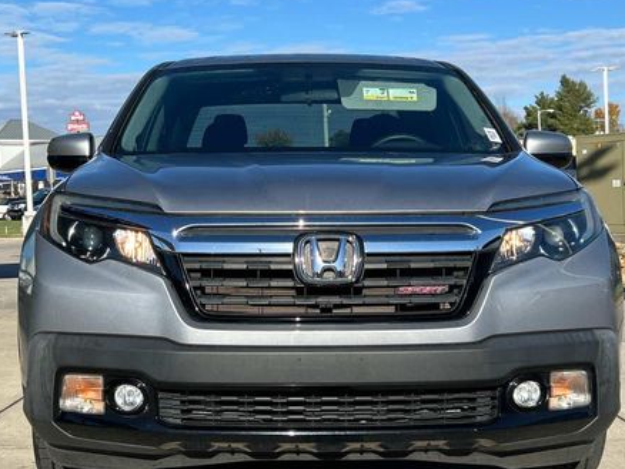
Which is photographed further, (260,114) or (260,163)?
(260,114)

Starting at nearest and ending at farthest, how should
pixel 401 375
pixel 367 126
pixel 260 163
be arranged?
1. pixel 401 375
2. pixel 260 163
3. pixel 367 126

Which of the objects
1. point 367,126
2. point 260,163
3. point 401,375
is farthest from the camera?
point 367,126

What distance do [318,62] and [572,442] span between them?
2.36 metres

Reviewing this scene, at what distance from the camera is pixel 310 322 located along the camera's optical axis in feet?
9.66

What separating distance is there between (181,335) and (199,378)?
0.46 feet

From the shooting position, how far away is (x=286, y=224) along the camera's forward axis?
9.79ft

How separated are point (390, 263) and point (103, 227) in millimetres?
944

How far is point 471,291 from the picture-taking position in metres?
3.01

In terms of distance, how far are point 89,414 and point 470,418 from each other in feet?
3.99

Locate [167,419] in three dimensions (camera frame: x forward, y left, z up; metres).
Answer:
(2.95, 0.46, -0.59)

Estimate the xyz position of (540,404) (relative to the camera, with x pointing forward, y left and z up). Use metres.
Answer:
(3.05, -0.73, -0.55)

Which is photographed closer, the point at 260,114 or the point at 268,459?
the point at 268,459

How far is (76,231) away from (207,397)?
713 mm

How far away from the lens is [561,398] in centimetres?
307

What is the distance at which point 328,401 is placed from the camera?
2960 mm

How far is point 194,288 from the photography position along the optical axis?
2964 millimetres

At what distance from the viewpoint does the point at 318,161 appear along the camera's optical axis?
11.5 ft

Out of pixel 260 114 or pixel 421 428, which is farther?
pixel 260 114

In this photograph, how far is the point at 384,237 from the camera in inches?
119

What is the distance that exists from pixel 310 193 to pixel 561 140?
164 centimetres

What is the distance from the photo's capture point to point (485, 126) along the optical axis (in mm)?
4353

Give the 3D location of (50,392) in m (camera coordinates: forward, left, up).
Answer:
(2.99, 0.84, -0.51)
